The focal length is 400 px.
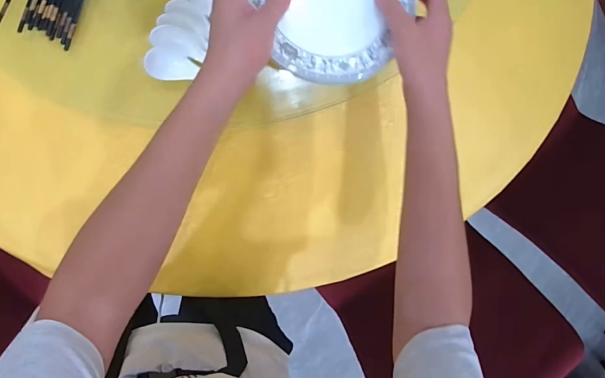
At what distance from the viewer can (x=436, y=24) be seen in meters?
0.369

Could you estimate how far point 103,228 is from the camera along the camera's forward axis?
11.11 inches

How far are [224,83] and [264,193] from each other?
0.276m

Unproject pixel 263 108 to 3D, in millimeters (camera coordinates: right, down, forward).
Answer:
(-53, -114, 555)

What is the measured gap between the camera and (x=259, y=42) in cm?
33.8

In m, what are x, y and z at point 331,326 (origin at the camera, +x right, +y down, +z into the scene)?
(0.147, 0.600, 1.692)

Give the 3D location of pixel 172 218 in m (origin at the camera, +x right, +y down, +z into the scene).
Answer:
(-0.109, 0.025, 0.324)

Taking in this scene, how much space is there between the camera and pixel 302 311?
5.256 feet

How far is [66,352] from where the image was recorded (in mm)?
225

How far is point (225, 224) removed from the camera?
0.590 metres

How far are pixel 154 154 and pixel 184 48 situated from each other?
8.68 inches

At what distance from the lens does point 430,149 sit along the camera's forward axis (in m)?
0.380

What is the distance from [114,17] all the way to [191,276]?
0.414 meters

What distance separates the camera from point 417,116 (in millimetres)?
382

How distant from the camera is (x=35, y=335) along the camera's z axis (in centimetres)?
22.9

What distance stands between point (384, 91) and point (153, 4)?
0.350 m
